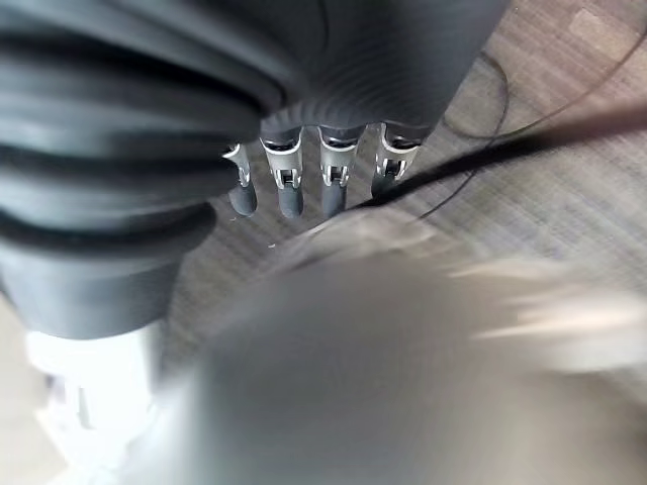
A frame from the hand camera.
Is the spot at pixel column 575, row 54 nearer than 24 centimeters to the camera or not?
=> No
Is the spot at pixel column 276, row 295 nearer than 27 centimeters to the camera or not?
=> Yes
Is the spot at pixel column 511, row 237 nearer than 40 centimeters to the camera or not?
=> No
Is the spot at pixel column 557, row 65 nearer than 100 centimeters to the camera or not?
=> Yes
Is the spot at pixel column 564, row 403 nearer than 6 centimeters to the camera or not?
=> No
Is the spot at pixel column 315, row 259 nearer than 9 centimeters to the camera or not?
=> No
